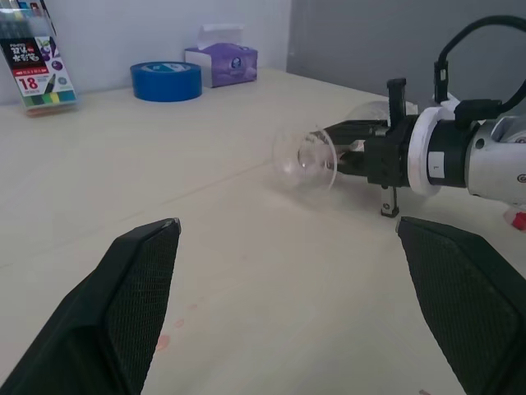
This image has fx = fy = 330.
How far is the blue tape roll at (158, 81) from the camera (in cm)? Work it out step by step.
Real span: about 11.2 cm
Edges: (133, 81), (200, 81)
Apparent span = 200 - 133 = 67 px
Distance from the camera = focal length * real span / apparent span = 330 * 11.2 / 67 = 55.2 cm
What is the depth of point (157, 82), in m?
0.528
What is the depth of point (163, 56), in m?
0.636
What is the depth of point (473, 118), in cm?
20.9
